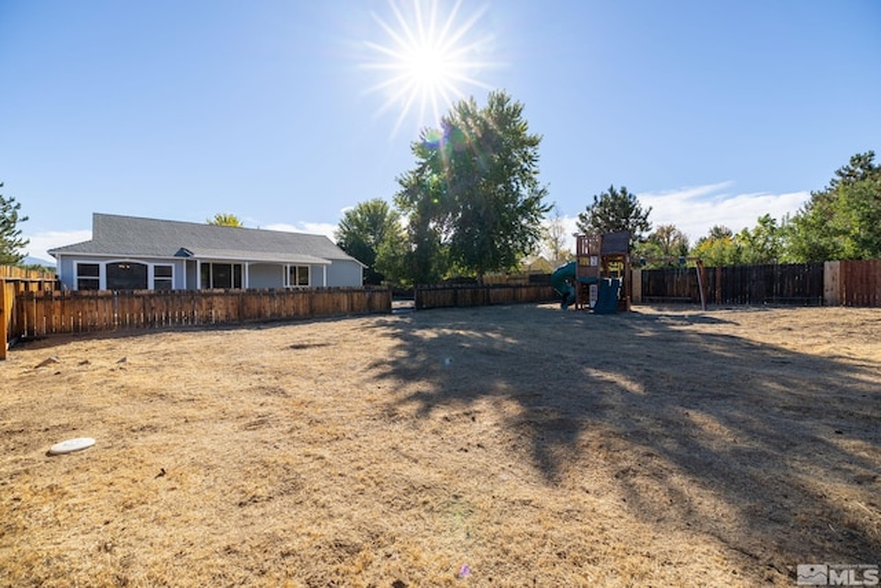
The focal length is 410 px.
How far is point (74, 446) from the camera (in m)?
3.264
